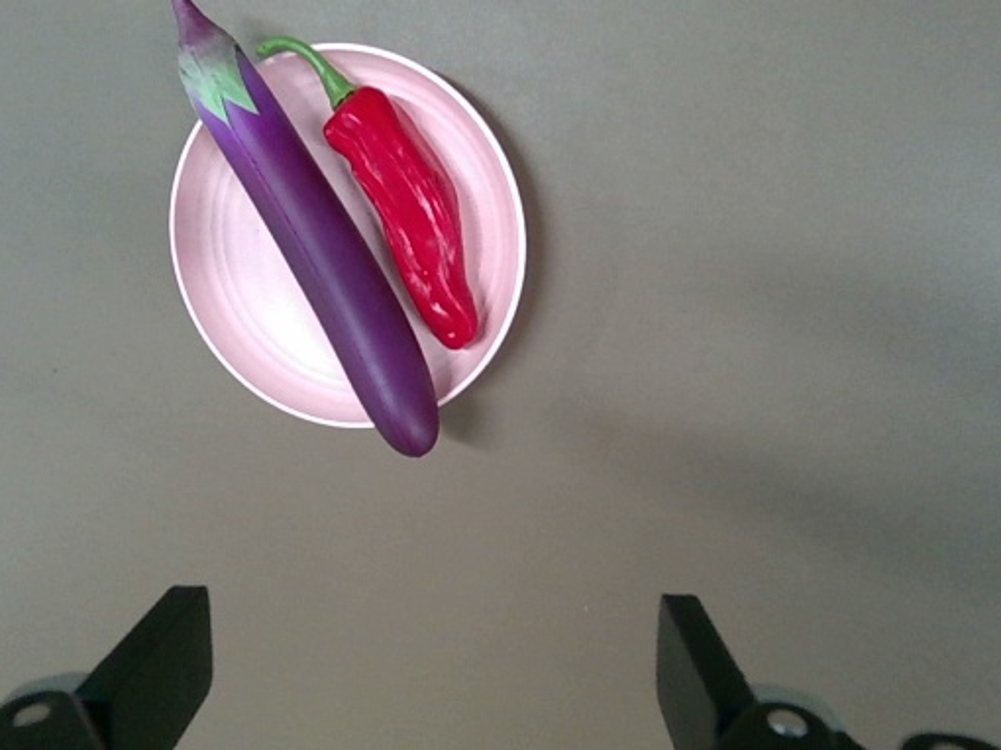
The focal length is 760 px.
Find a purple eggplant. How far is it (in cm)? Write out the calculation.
Location: (322, 244)
Opposite edges: (272, 234), (337, 198)
Size in pixels = √((337 - 272)² + (234 - 198)²) = 74 px
Physical size ≈ 3.7 cm
Distance from the camera = focal length · physical size / size in pixels = 760 · 3.7 / 74 = 38.0 cm
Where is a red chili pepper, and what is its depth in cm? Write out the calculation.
Location: (401, 173)
Opposite edges: (313, 49), (476, 312)
Size in pixels = √((476 - 313)² + (312 - 49)²) = 309 px
Physical size ≈ 15.1 cm
Distance from the camera = focal length · physical size / size in pixels = 760 · 15.1 / 309 = 37.1 cm
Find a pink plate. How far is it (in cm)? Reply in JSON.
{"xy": [252, 313], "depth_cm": 43.5}
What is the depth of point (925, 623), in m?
0.39
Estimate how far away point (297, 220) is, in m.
0.36
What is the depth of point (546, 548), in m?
0.43
